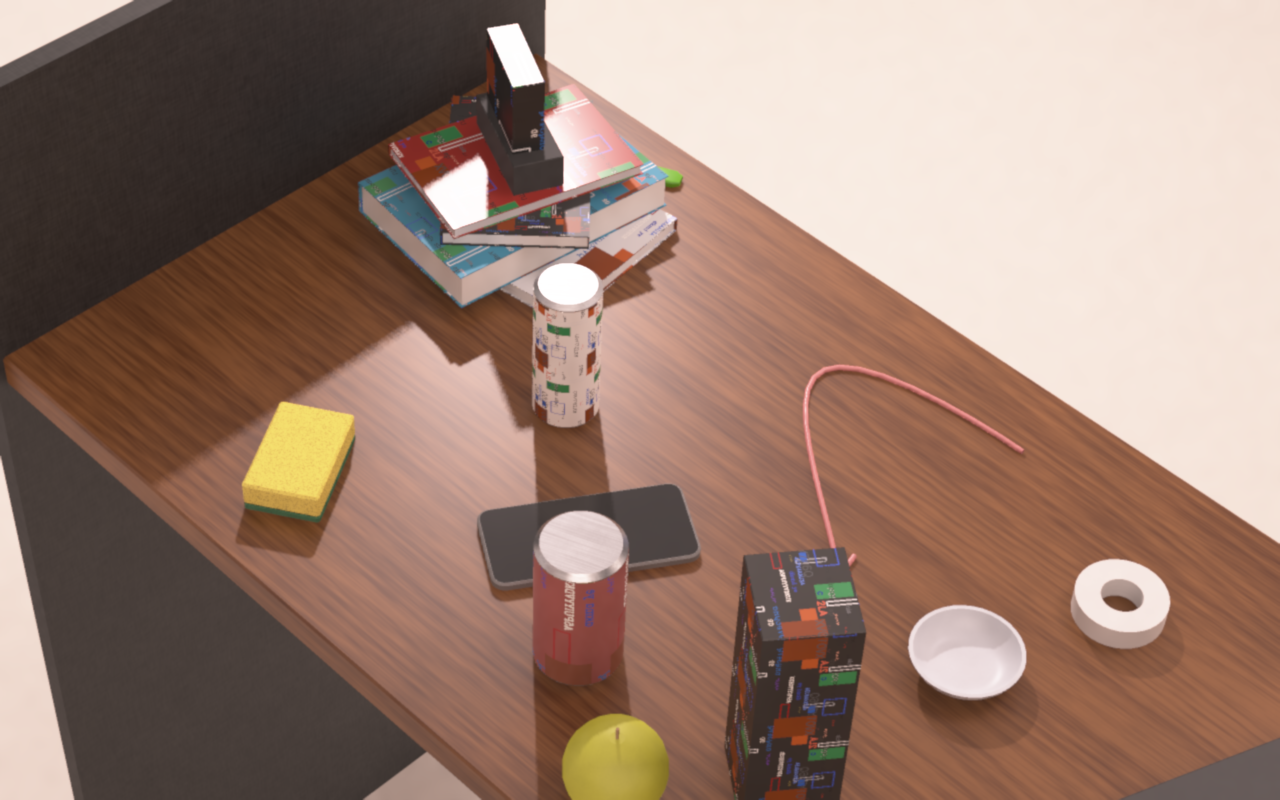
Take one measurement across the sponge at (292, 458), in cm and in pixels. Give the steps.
Physical size: about 6.7 cm
Endpoints: (260, 445), (338, 478)
Apparent size = sqrt((338 - 260)^2 + (478 - 445)^2) = 85 px
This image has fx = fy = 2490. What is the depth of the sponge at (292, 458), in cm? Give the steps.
Distance = focal length * physical size / apparent size = 2490 * 6.7 / 85 = 196.3 cm
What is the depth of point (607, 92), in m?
3.73
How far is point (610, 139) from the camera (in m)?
2.10
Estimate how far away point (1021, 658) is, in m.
1.79
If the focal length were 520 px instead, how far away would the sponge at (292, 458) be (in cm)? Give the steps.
Distance = focal length * physical size / apparent size = 520 * 6.7 / 85 = 41.0 cm
